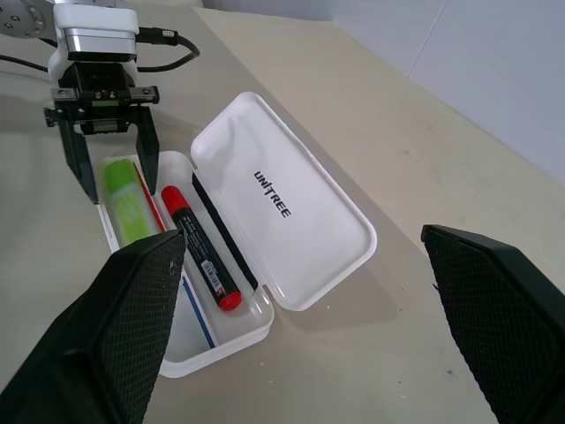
In camera coordinates, the green marker at pixel [126, 209] has a depth of 11in.
In camera coordinates, the pencil case at pixel [291, 222] has a depth of 11in.
In camera coordinates, the surface at [229, 236] has a depth of 12in.
In camera coordinates, the surface at [395, 199] has a depth of 17in.
In camera coordinates, the surface at [275, 186] has a depth of 12in.
In camera coordinates, the surface at [180, 215] has a depth of 11in.
Looking at the surface at [120, 408] and the surface at [82, 134], what sits nearer the lens is the surface at [120, 408].
The camera is separated from the surface at [498, 276] by 3in.
